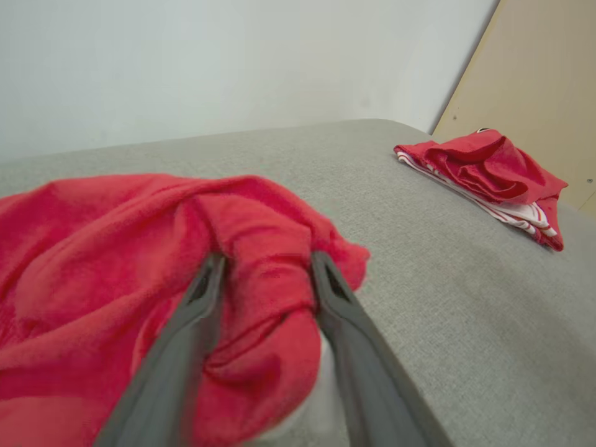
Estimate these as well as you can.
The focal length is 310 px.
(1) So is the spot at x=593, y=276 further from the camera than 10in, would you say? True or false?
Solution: True
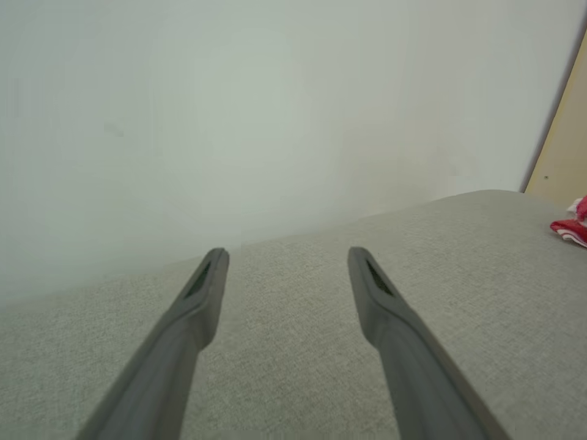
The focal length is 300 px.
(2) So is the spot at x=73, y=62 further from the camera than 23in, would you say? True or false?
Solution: False
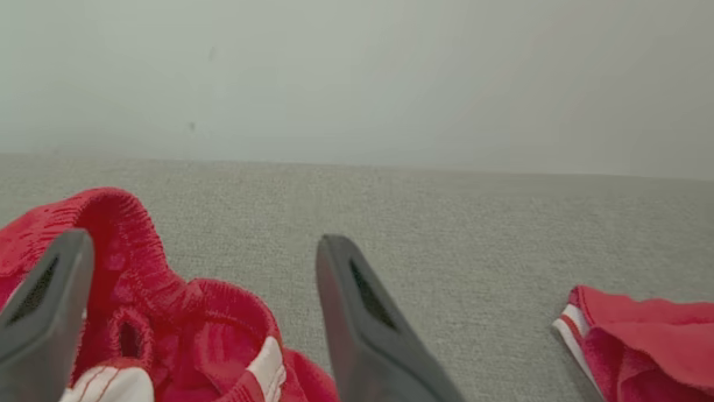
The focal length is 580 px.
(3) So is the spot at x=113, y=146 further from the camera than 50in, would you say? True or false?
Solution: False
